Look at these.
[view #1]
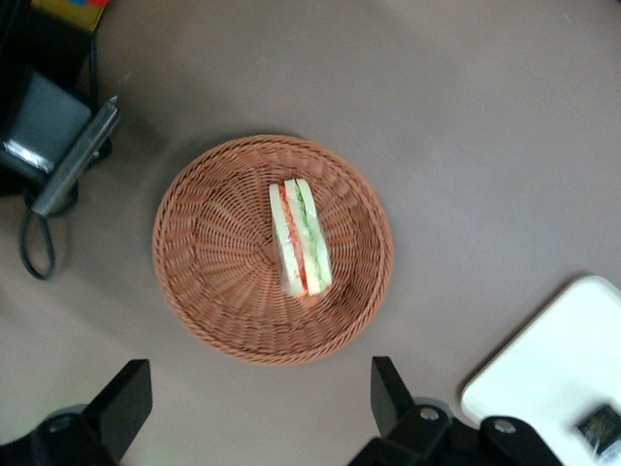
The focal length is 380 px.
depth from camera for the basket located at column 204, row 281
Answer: 51.5 cm.
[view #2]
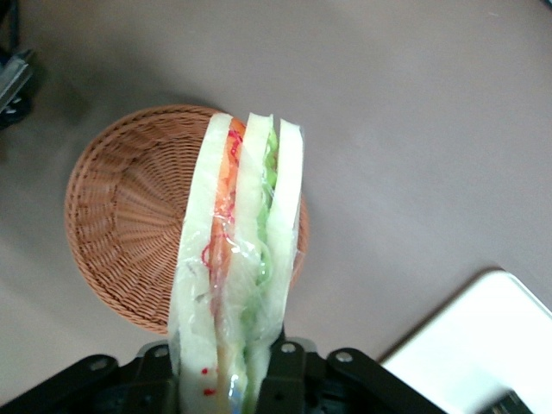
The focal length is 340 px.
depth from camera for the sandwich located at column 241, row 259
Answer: 13.1 cm.
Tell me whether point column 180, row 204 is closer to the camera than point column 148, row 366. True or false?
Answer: False.
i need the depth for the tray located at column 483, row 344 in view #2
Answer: 49.8 cm.
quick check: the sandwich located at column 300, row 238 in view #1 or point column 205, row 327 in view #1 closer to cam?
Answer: The sandwich located at column 300, row 238 in view #1.
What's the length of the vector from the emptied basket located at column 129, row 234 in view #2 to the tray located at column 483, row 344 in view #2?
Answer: 53.7 cm.
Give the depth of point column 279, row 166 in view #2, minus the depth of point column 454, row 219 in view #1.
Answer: -34.7 cm.
